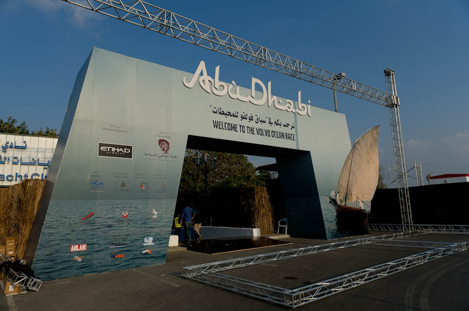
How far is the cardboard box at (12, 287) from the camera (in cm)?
572.3
